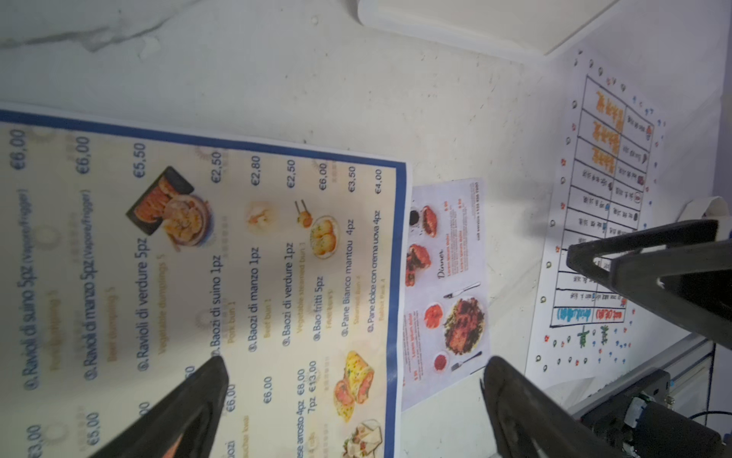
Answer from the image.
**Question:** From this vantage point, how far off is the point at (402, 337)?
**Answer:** Around 0.172 m.

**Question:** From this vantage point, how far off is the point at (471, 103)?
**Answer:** Around 0.182 m.

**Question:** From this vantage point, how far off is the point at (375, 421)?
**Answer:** Around 0.167 m.

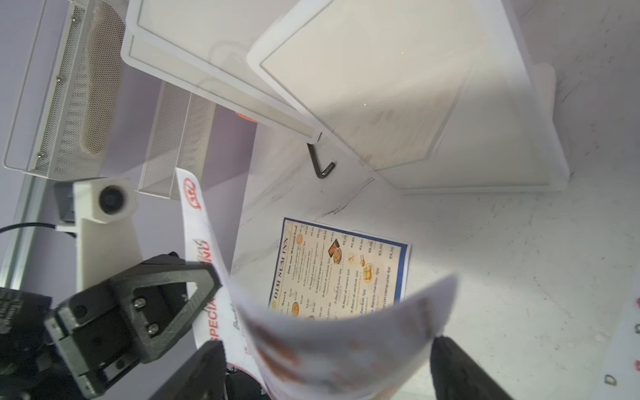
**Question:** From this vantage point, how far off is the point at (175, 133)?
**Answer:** Around 0.628 m.

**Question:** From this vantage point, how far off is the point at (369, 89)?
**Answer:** Around 0.193 m.

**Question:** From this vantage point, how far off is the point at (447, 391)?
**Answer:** Around 0.083 m.

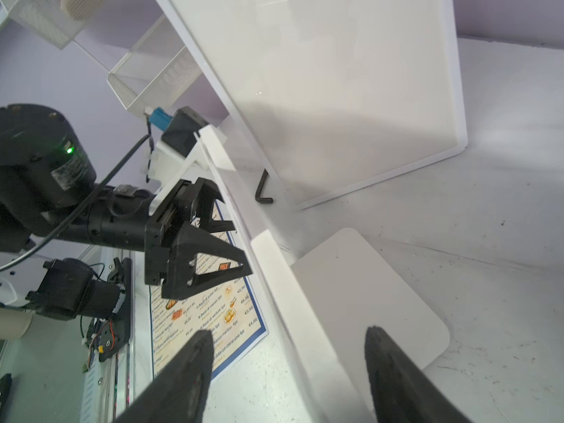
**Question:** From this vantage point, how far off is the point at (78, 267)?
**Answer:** Around 0.437 m.

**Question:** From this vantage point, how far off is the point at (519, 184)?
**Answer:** Around 0.229 m.

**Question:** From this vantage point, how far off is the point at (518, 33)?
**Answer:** Around 0.307 m.

